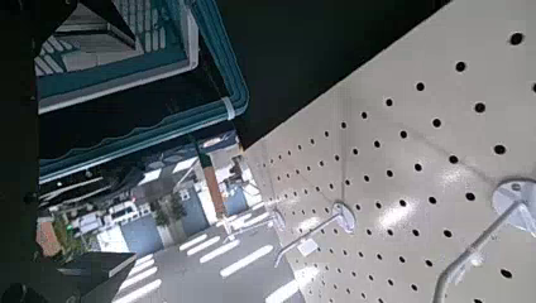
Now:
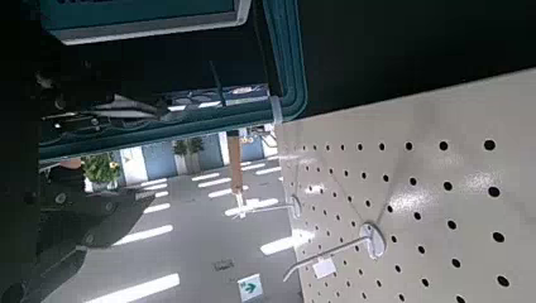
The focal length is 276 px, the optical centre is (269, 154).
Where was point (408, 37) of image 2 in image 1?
[321, 48]
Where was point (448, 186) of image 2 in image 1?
[377, 144]
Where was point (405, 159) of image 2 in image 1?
[344, 136]
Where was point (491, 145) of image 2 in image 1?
[390, 102]
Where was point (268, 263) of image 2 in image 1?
out of view
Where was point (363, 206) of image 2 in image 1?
[329, 190]
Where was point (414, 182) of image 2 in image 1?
[356, 152]
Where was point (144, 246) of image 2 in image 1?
out of view
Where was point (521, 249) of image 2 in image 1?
[432, 169]
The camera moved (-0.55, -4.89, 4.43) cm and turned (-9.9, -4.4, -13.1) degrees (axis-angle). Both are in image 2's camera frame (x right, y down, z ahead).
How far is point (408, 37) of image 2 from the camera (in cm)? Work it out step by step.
In image 1: (321, 48)
Lens distortion: small
Corrected for the turn = (321, 48) rotated by (9.9, 4.4, 13.1) degrees = (380, 5)
Parallax in y = 5 - 37 = -32 px
Pixels from centre = 5 - 154 = -149 px
Depth = (focal length * move down - pixels from centre * move ahead) / parallax = (276 * (-4.89) - (-149) * 4.43) / (-32) = (-1349.64 - (-660.07)) / (-32) = -689.57 / (-32) = 21.5 cm
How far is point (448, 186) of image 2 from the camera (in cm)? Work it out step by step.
In image 1: (377, 144)
Lens distortion: small
Corrected for the turn = (377, 144) rotated by (9.9, 4.4, 13.1) degrees = (409, 123)
Parallax in y = 123 - 186 = -63 px
Pixels from centre = 123 - 154 = -31 px
Depth = (focal length * move down - pixels from centre * move ahead) / parallax = (276 * (-4.89) - (-31) * 4.43) / (-63) = (-1349.64 - (-137.33)) / (-63) = -1212.31 / (-63) = 19.2 cm
